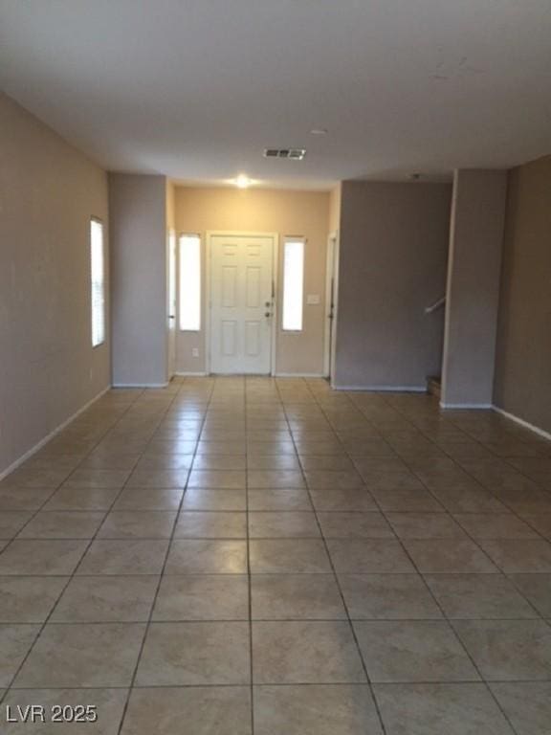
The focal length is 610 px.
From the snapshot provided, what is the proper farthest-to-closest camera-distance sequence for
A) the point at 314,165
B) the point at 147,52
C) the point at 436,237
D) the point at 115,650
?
the point at 436,237 → the point at 314,165 → the point at 147,52 → the point at 115,650

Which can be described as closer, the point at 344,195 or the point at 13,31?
the point at 13,31

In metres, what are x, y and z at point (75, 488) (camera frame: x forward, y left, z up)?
(3.89, 1.27, -0.77)

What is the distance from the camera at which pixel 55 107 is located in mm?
4246

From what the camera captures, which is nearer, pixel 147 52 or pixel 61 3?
pixel 61 3

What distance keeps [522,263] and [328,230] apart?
2895mm

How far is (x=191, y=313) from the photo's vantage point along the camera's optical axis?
835 centimetres

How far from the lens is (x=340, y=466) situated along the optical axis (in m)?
4.47

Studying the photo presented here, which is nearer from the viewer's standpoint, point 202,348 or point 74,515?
point 74,515

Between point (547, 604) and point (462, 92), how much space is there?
2.90m

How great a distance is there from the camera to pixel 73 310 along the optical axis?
565 cm

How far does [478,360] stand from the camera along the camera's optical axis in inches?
260

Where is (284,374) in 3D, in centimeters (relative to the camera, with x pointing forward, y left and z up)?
(848, -13, -10)

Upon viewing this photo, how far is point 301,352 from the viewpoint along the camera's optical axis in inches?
333

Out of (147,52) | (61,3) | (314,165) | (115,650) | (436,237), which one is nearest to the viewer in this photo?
(115,650)

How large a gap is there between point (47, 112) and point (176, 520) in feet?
9.95

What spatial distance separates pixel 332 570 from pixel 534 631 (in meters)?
0.88

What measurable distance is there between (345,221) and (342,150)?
5.99 ft

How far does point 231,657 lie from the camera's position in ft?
7.20

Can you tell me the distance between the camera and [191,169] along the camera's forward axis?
21.5 feet

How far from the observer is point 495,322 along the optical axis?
6.54 metres

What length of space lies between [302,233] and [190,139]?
3.28 m

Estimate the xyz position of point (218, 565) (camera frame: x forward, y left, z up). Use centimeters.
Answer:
(290, 27, -93)
